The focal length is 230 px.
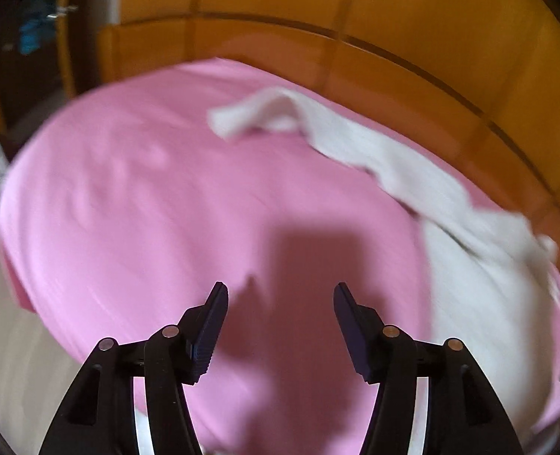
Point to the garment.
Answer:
[468,280]

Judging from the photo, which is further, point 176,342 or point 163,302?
point 163,302

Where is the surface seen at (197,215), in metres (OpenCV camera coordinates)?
(-0.066, -0.010, 0.177)

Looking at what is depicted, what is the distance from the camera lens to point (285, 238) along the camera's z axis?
0.182m

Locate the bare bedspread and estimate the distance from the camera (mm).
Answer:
[150, 213], 169 mm

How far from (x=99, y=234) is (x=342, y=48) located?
1.509ft

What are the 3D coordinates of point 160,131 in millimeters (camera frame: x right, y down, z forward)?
(-140, -112, 227)

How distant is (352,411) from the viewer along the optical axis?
116mm

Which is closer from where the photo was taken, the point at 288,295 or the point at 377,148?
the point at 288,295

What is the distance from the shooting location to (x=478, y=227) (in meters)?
0.220

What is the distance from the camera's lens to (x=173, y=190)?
18.5 centimetres

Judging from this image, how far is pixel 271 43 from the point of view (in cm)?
34.7

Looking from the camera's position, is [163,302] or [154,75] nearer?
[163,302]

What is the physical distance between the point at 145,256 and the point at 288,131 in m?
0.216

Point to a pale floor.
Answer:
(16, 355)

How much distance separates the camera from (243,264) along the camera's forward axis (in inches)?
6.45

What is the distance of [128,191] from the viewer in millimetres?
178

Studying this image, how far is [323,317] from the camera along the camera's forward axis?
15.4cm

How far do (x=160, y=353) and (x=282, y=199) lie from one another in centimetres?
15.8

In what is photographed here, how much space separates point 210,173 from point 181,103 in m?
0.165
